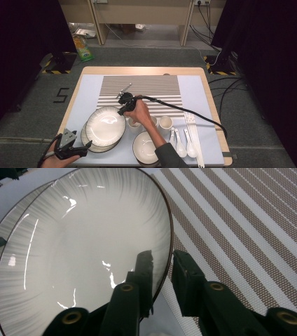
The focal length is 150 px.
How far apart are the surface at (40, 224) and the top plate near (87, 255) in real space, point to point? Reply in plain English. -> Close to 7.5 centimeters.
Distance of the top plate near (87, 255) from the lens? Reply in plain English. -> It's about 18.6 centimeters away.
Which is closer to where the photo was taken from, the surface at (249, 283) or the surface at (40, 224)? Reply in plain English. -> That would be the surface at (249, 283).
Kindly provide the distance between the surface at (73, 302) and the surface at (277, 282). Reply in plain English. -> roughly 21.7 centimeters
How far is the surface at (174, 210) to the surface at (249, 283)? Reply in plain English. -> Approximately 11.7 centimeters.
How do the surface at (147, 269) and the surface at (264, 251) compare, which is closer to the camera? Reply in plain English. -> The surface at (147, 269) is closer to the camera.
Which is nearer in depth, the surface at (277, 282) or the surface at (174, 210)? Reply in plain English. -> The surface at (277, 282) is closer to the camera.
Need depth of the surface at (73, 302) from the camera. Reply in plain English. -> Approximately 17.1 centimeters.
